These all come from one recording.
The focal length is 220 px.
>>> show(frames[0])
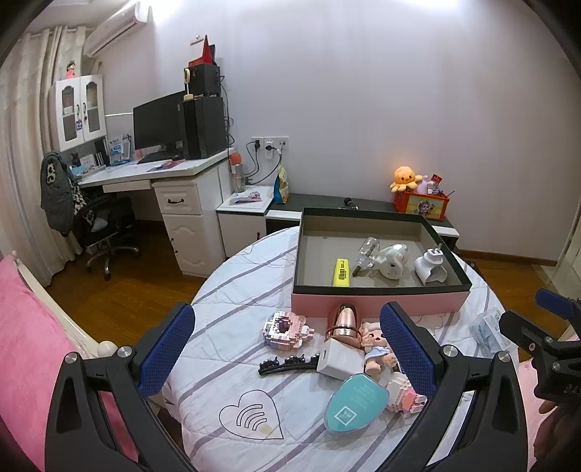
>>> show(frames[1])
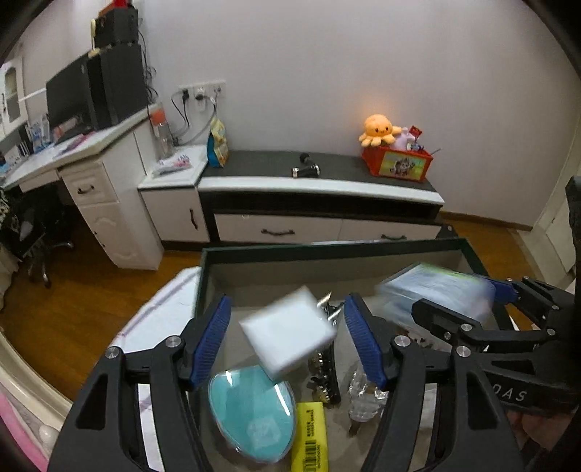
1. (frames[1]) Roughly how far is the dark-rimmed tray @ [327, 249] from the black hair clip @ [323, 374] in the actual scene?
4.1 in
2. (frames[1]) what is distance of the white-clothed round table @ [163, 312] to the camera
7.5 in
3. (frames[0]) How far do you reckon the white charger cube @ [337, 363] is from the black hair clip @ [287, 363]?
2.4 in
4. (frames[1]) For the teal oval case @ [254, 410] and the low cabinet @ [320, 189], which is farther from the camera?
the low cabinet
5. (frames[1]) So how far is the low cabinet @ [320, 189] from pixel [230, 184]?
14.7 in
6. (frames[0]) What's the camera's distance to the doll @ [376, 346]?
8.9 in
